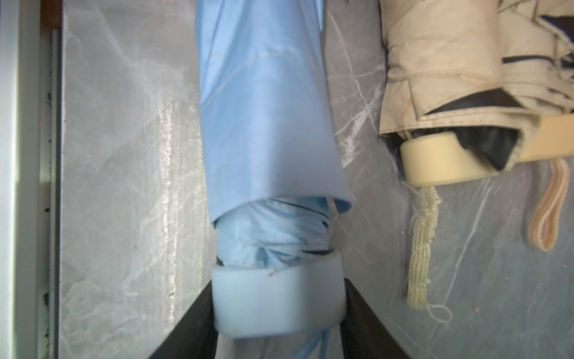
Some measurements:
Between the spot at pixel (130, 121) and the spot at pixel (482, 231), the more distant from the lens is the spot at pixel (482, 231).
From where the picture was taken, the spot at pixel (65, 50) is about 108 millimeters away.
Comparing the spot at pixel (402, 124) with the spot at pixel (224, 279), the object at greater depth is the spot at pixel (402, 124).
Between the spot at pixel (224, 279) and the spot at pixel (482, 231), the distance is 173 millimeters.
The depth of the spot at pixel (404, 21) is 109 millimeters.
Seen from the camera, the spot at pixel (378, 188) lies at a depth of 130 millimeters.
